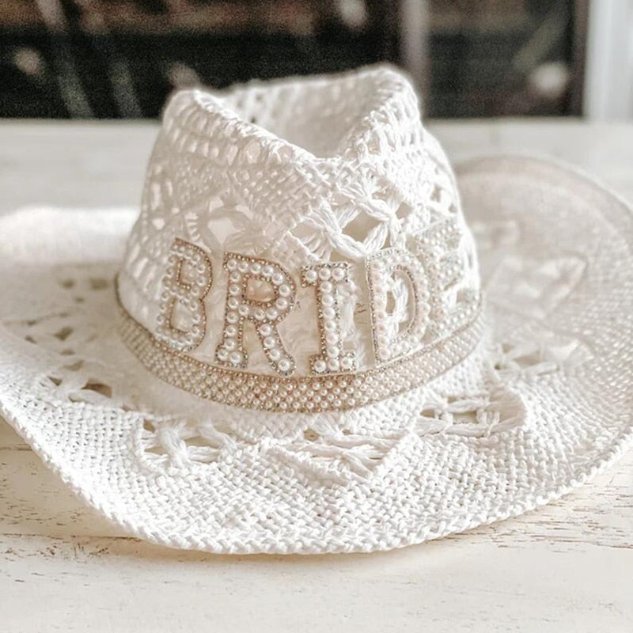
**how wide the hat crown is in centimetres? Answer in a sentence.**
I'd say 16.2cm.

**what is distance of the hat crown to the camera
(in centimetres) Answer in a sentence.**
It's about 66.6cm away.

